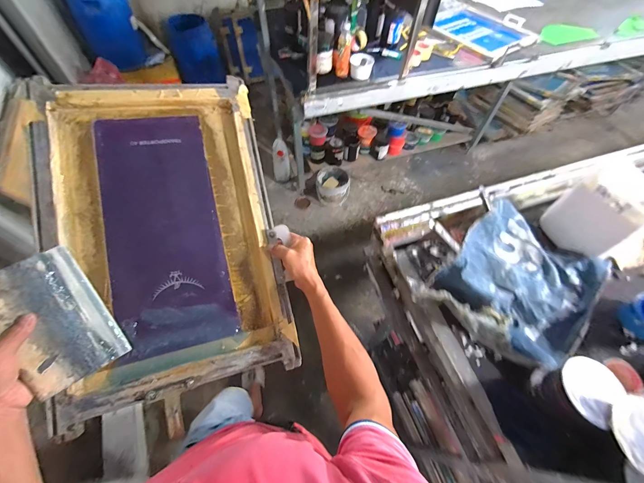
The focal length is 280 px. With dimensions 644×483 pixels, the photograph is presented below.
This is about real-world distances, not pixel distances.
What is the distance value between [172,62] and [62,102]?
6.733 feet

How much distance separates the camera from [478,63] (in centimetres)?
135.3

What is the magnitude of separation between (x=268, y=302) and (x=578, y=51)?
79.89 inches

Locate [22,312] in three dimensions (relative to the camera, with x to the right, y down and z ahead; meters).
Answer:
(-0.408, 0.096, 0.378)

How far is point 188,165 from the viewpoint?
0.601 metres

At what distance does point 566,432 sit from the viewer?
53.9 centimetres

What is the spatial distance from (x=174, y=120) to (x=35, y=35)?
2101 mm

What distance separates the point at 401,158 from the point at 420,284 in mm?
1487

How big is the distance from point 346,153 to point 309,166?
0.853 ft

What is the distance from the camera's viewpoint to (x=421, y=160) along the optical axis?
211.1 centimetres

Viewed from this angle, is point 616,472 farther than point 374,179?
No

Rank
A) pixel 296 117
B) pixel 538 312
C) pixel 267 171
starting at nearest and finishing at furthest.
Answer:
pixel 538 312 → pixel 296 117 → pixel 267 171

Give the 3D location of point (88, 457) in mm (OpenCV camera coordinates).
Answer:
(-820, 758, 976)

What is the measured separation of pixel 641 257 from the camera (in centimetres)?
81.0

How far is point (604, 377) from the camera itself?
51.7 cm

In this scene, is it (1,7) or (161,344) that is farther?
(1,7)

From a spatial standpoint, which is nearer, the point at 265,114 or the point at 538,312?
the point at 538,312

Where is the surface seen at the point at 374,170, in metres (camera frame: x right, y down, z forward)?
(0.387, -0.529, 2.070)

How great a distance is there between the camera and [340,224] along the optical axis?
1.830 m

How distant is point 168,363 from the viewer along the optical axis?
1.647 feet

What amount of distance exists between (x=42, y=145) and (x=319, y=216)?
1.428 m

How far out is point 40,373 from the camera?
382mm

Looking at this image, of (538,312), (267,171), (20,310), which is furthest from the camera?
(267,171)
